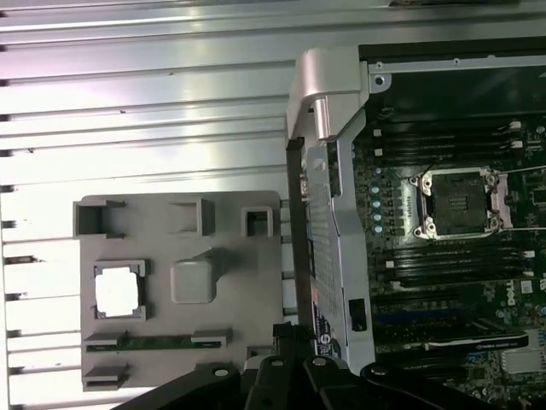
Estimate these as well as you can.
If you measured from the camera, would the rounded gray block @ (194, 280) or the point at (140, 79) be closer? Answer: rounded gray block @ (194, 280)
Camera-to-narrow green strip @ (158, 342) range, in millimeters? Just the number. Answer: 348
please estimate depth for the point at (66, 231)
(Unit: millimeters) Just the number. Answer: 370
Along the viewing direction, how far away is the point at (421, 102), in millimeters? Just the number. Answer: 300
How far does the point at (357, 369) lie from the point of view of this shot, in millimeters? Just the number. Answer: 201
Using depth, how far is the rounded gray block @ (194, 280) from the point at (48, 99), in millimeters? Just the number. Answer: 302
